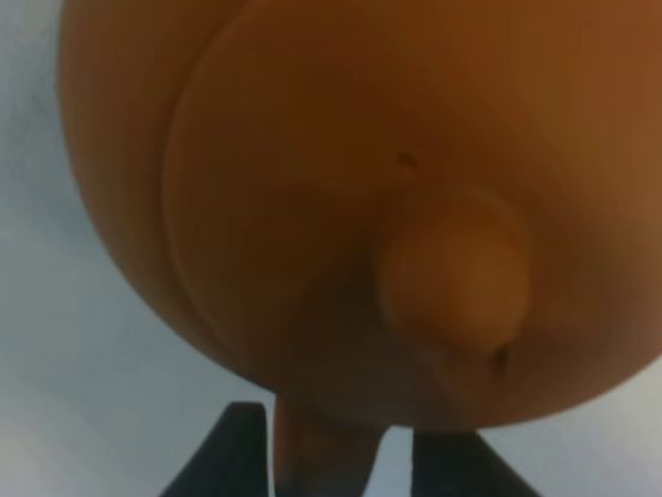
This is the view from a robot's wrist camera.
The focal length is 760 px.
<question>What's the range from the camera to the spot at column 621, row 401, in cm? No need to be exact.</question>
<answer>Its depth is about 18 centimeters.</answer>
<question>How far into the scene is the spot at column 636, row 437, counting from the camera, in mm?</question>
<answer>It's about 180 millimeters away.</answer>
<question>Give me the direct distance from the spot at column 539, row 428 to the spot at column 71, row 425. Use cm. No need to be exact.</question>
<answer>Best guess: 12 centimeters.</answer>
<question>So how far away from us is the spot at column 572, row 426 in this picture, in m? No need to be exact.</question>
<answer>It's roughly 0.18 meters from the lens.</answer>
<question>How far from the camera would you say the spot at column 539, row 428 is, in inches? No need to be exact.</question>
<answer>Roughly 7 inches.</answer>
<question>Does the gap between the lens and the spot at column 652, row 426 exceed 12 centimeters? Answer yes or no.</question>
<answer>Yes.</answer>
